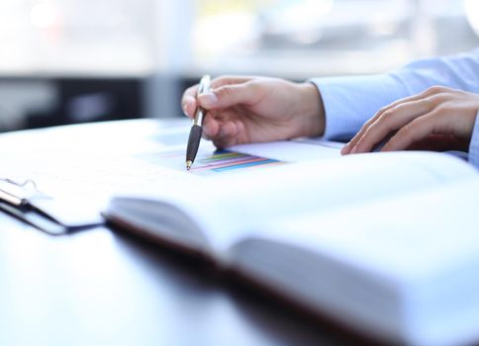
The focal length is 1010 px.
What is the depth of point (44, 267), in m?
0.72
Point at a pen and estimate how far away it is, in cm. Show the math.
Pixel: (197, 125)
Opposite edges: (188, 169), (206, 75)
Size in the image = sqrt((206 - 188)^2 + (169 - 75)^2) = 96 px
Real size ≈ 9.5 cm
Depth = focal length * real size / size in the image = 1010 * 9.5 / 96 = 99.9 cm
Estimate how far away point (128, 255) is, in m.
0.73
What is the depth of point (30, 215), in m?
0.82
